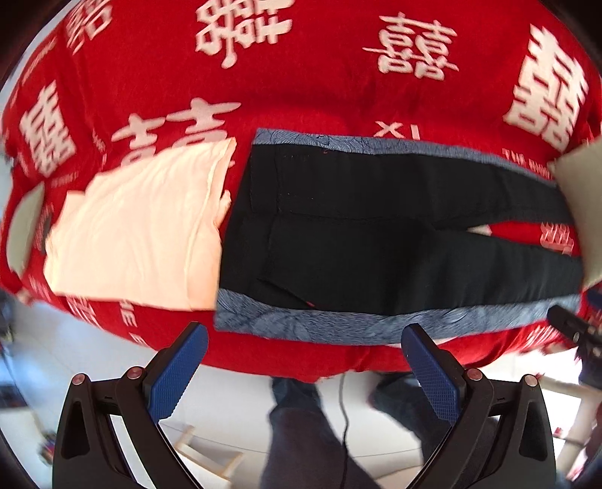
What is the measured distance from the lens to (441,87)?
0.316 metres

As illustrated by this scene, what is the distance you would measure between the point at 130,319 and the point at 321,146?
19.16 inches

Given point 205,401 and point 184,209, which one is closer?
point 184,209

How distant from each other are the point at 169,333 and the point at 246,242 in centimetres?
21.3

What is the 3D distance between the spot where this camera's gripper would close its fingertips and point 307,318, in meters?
0.173

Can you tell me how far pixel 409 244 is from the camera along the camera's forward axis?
293mm

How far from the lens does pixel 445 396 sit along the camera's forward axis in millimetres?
61

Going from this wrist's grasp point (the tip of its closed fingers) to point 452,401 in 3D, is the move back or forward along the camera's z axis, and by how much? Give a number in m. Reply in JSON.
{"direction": "back", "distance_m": 0.074}

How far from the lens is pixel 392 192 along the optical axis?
1.134ft

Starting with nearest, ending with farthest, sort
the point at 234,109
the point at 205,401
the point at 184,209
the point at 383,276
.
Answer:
the point at 383,276 → the point at 184,209 → the point at 234,109 → the point at 205,401

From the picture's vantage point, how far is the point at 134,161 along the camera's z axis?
0.439 meters

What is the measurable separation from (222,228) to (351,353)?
280mm

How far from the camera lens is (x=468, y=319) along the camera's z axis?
27.5cm

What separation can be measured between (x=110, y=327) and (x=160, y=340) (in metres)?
0.163

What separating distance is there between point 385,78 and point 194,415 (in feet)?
4.117

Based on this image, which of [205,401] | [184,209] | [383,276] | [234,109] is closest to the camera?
[383,276]

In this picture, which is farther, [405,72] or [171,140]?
[171,140]

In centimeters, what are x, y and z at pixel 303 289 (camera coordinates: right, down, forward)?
(0.0, 4.4, 30.6)

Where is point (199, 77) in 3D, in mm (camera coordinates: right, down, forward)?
(-215, -372, 340)

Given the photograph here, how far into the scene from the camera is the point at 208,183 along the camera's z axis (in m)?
0.376

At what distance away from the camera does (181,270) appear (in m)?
0.335

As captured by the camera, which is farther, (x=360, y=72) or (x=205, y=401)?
(x=205, y=401)

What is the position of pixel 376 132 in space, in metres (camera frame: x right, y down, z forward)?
(0.153, -0.260, 0.419)

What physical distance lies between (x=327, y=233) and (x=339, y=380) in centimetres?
60.2

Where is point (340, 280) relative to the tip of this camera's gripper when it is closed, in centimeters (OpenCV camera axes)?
(4.9, -0.3, 17.4)

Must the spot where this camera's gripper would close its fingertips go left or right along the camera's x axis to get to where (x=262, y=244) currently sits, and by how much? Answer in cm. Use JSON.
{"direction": "left", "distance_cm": 5.7}

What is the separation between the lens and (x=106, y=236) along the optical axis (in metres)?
0.372
